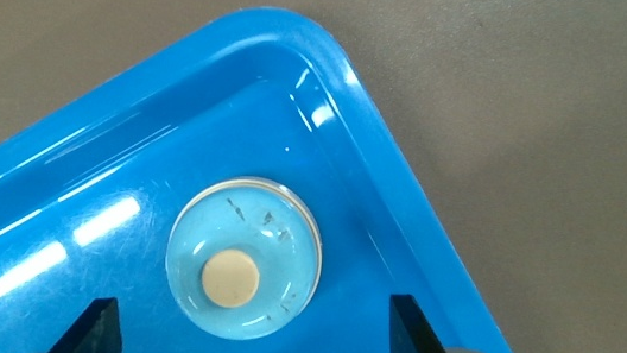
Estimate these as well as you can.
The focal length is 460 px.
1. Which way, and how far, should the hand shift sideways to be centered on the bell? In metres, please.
left by 0.004 m
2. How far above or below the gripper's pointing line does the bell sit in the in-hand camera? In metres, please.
up by 0.018 m
